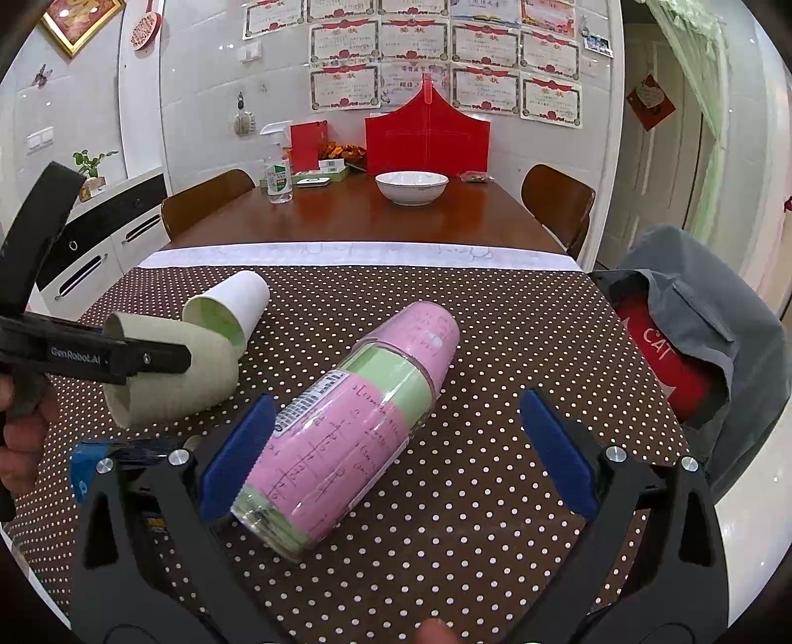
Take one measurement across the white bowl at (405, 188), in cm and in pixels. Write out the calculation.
True size: about 14.7 cm
Edge pixels: (378, 188), (445, 188)
Apparent size = 445 - 378 = 67 px
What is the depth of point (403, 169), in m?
0.96
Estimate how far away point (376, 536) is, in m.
0.15
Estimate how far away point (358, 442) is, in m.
0.14
